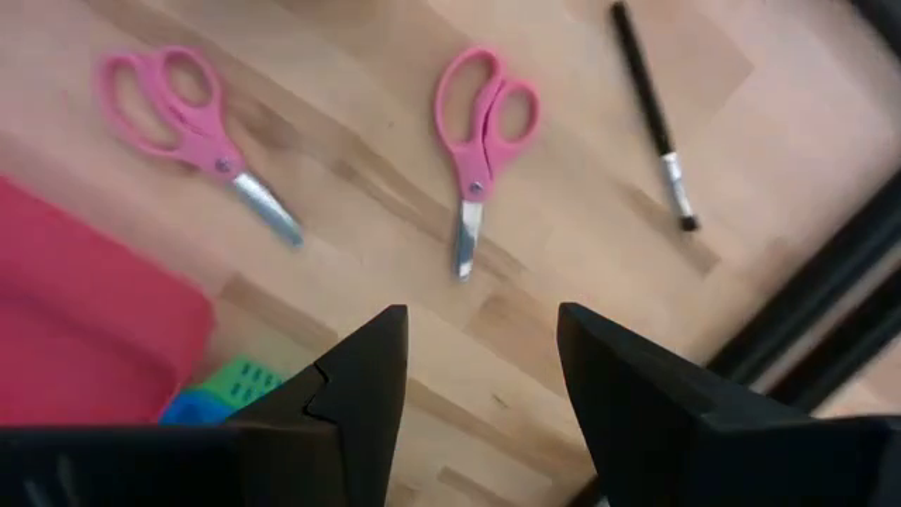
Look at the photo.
To tow the thin dark brush @ (x=651, y=104) toward the nearer side edge of the picture, do you pull it left?
=> no
If the arm reached for the image centre instead of the thin dark brush @ (x=651, y=104), which way would it need to shift to reach the thin dark brush @ (x=651, y=104), right or left?
=> right
